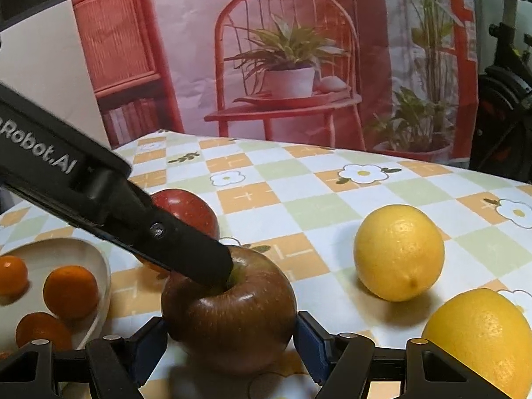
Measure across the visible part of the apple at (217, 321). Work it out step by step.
Physical size ≈ 5.2 cm
Endpoints: (177, 341), (291, 286)
Size in pixels = √((291 − 177)² + (341 − 286)²) = 127 px
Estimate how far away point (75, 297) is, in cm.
19.2
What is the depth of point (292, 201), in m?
0.31
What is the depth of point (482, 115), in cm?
88.1
